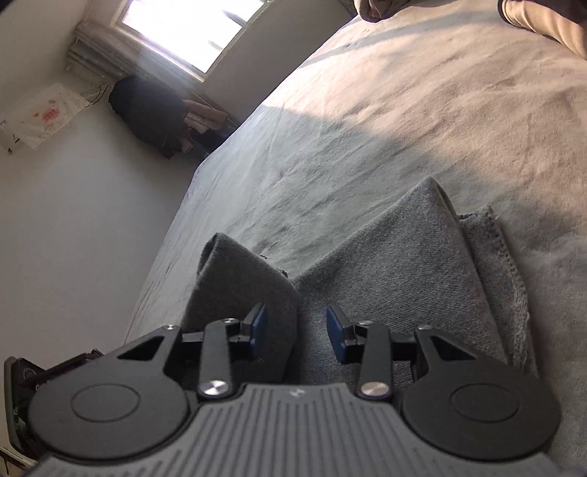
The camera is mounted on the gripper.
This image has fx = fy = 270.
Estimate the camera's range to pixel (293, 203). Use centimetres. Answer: 37.1 centimetres
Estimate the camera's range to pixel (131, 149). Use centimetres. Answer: 205.4 centimetres
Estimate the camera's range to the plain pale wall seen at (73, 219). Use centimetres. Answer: 148.2 centimetres
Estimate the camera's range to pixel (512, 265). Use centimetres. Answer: 10.7 centimetres
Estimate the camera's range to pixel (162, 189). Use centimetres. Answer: 216.8 centimetres
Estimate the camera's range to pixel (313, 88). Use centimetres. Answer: 65.1 centimetres
